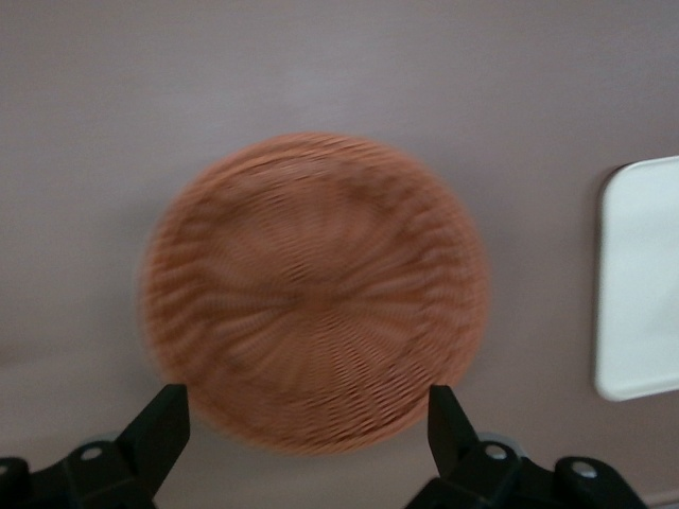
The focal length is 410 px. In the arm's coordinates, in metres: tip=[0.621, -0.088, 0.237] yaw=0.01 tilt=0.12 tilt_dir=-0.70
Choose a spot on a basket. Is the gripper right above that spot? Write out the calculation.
Basket: at (313, 287)
Where the gripper would land: (305, 258)
Offset right in the image ≈ 0.007 m
Offset up in the image ≈ -0.028 m
Image right, in the arm's axes = (cos(yaw), sin(yaw)) = (cos(0.01), sin(0.01)) = (1.000, 0.010)
Image up, in the arm's axes = (-sin(yaw), cos(yaw)) = (-0.010, 1.000)
Move = offset right × image right + offset up × image up = 0.007 × (1.000, 0.010) + (-0.028) × (-0.010, 1.000) = (0.007, -0.028) m
Target = tip + move = (0.621, -0.088) + (0.007, -0.028) = (0.628, -0.116) m
Length of the move = √(0.007² + (-0.028)²) = 0.029 m
Lined up (within 0.02 m)? 0.029 ≥ 0.02, so no
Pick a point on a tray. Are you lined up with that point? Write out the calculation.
Tray: at (642, 276)
Where the gripper would land: (305, 258)
Offset right in the image ≈ 0.354 m
Offset up in the image ≈ -0.035 m
Image right, in the arm's axes = (cos(yaw), sin(yaw)) = (cos(0.01), sin(0.01)) = (1.000, 0.010)
Image up, in the arm's axes = (-sin(yaw), cos(yaw)) = (-0.010, 1.000)
Move = offset right × image right + offset up × image up = 0.354 × (1.000, 0.010) + (-0.035) × (-0.010, 1.000) = (0.354, -0.031) m
Target = tip + move = (0.621, -0.088) + (0.354, -0.031) = (0.975, -0.119) m
Length of the move = √(0.354² + (-0.031)²) = 0.355 m
Lined up (within 0.02 m)? 0.355 ≥ 0.02, so no
